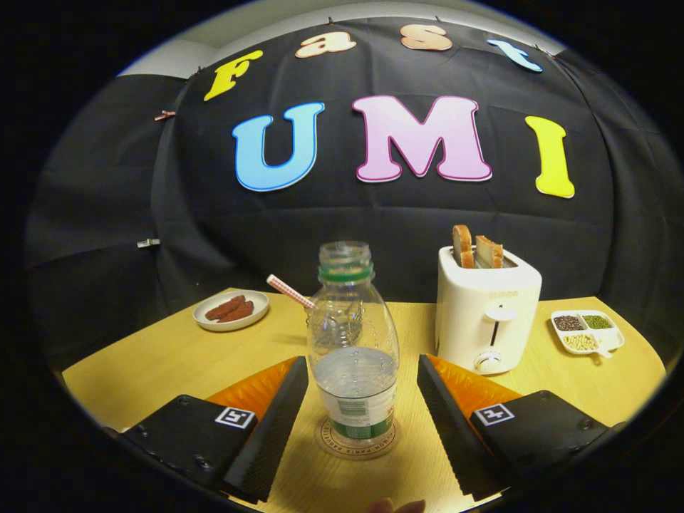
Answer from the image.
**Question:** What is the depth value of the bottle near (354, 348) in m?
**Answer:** around 0.113 m

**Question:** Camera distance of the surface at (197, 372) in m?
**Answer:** around 0.278 m

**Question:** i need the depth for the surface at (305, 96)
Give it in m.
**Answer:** around 0.542 m

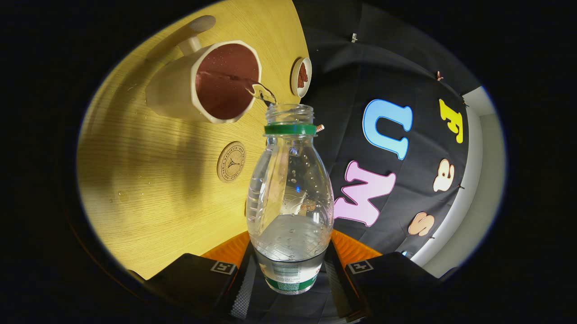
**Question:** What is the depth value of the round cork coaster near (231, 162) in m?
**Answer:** around 0.281 m

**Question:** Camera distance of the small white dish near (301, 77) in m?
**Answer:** around 0.484 m

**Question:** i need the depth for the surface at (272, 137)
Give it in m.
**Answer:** around 0.089 m

